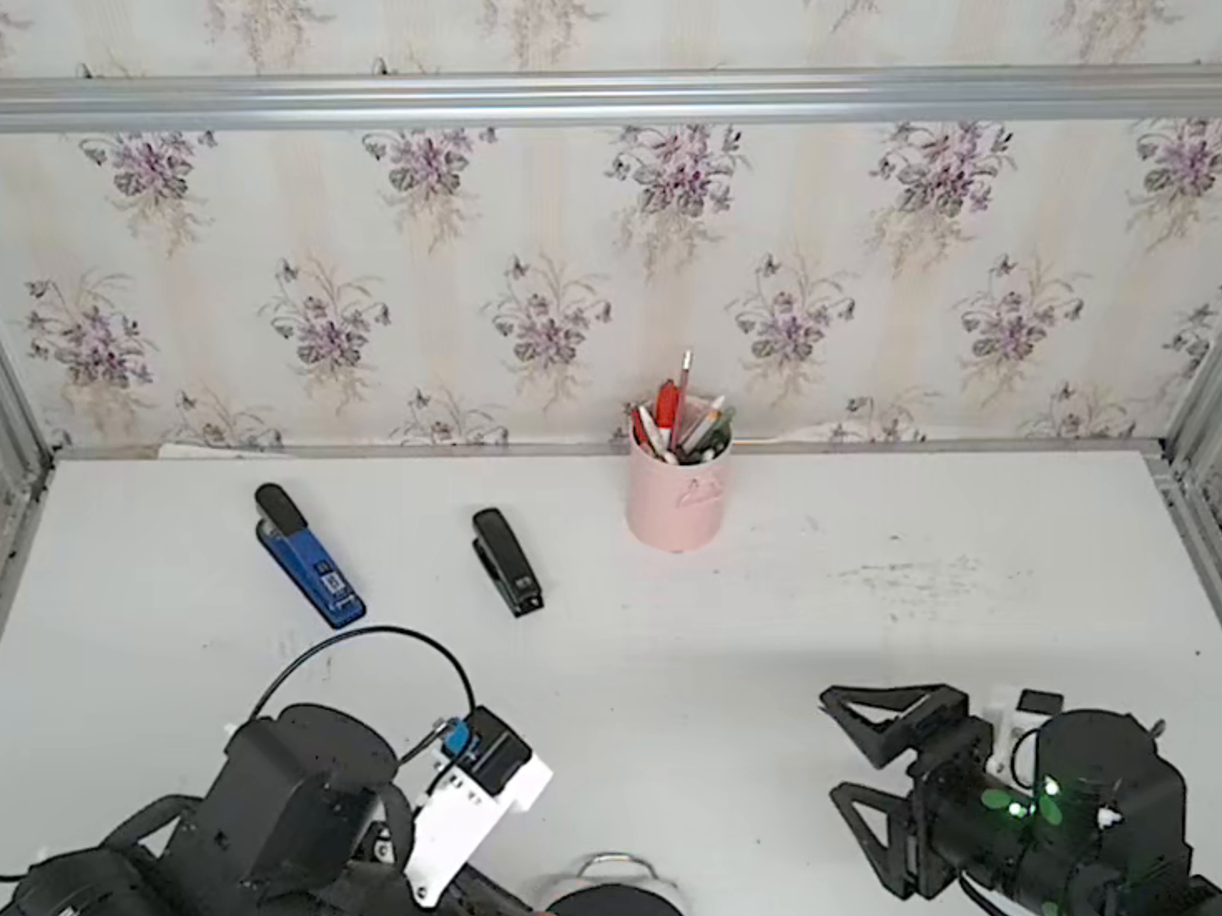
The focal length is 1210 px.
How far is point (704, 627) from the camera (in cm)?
111.1
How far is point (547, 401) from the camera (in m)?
1.229
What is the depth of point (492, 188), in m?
1.060
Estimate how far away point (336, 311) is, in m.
1.149
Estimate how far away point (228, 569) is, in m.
1.131
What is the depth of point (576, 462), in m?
1.235
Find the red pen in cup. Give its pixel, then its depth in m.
(669, 394), 1.091 m
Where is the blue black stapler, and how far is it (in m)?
(320, 577), 1.082 m
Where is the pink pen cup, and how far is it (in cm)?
(677, 482), 108.5 cm
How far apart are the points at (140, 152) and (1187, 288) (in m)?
0.951
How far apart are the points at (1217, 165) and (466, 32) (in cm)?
65.0
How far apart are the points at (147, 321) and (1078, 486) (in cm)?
92.5
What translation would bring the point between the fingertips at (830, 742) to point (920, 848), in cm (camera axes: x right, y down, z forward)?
3.5, 5.0, -8.1
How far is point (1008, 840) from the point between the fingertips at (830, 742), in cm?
14.7
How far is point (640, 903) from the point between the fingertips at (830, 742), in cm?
20.2
